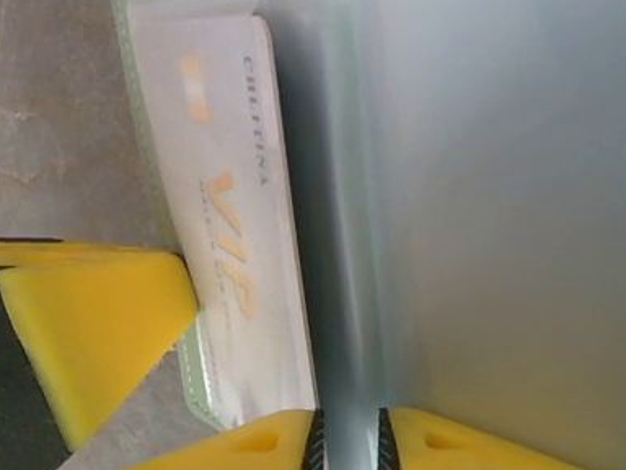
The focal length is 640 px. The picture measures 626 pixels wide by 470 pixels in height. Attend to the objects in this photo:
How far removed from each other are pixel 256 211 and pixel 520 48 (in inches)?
1.90

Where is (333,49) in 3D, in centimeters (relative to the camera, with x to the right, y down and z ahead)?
(0.3, -2.3, 7.9)

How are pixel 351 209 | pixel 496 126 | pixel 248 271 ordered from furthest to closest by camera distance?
pixel 248 271, pixel 351 209, pixel 496 126

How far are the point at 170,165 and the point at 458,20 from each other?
75mm

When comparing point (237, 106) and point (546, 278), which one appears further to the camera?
point (237, 106)

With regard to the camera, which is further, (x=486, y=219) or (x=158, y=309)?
(x=158, y=309)

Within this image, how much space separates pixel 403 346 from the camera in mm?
84

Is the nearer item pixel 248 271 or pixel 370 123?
pixel 370 123

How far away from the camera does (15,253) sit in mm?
132

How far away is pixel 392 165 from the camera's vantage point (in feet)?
0.249

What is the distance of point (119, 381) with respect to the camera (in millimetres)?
125

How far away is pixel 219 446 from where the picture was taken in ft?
0.260

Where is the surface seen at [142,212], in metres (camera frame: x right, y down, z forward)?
(-0.043, -0.006, 0.163)

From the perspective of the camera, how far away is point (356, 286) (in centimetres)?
8.8

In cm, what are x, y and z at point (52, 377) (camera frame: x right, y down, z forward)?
(-4.5, 2.5, 11.5)

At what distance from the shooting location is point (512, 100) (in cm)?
6.2

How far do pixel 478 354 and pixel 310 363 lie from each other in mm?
28

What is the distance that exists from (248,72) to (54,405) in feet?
0.230

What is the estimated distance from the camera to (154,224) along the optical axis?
16.0 cm

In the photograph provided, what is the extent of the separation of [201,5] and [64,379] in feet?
0.226

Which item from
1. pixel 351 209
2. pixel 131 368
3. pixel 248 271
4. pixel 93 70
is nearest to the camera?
pixel 351 209

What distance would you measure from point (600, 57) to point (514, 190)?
1.6cm

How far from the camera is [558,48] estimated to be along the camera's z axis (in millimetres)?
56
